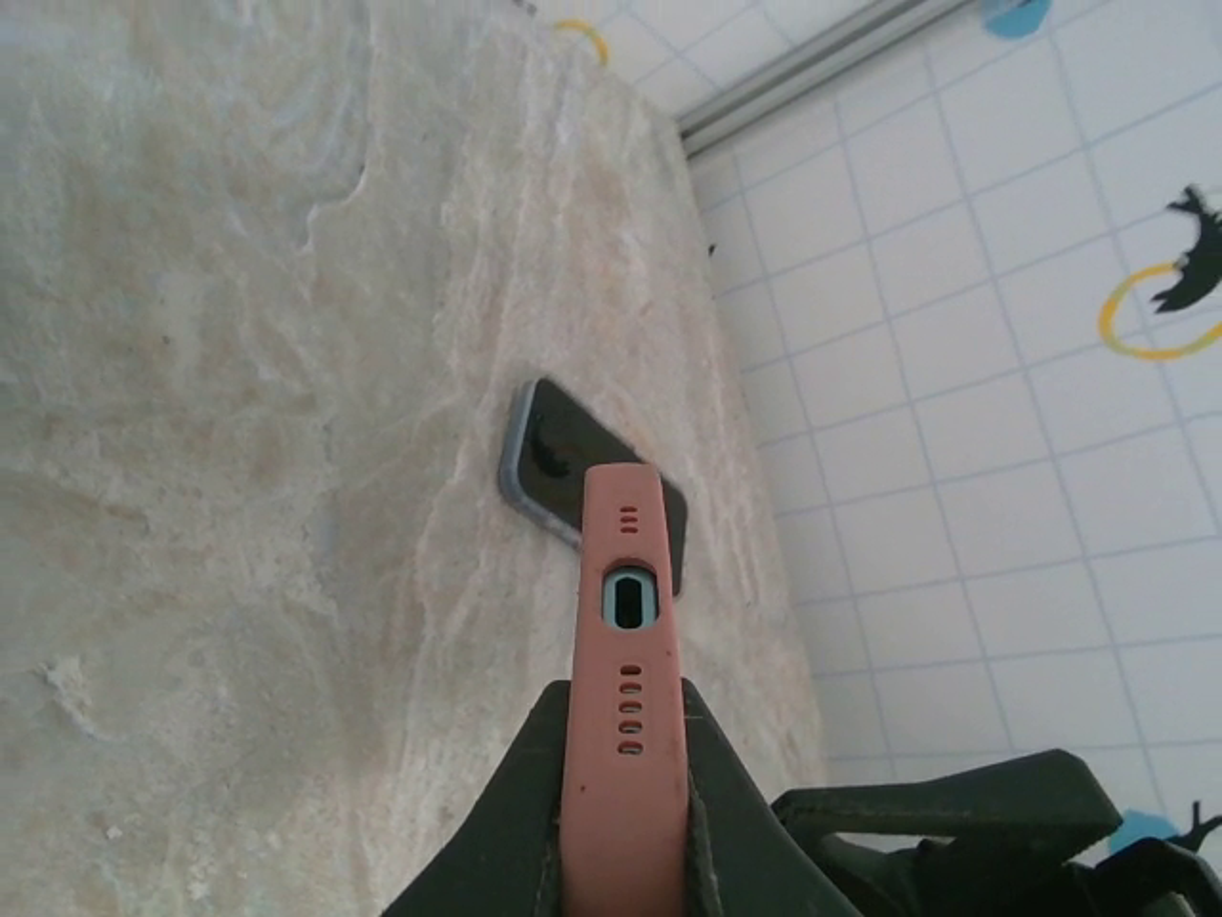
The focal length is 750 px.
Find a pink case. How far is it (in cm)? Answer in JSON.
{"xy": [621, 801], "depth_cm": 6.2}
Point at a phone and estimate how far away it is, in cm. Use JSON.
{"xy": [558, 440], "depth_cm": 37.7}
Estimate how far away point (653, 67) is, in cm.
61.6
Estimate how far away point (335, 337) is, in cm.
29.7
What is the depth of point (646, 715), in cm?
6.9
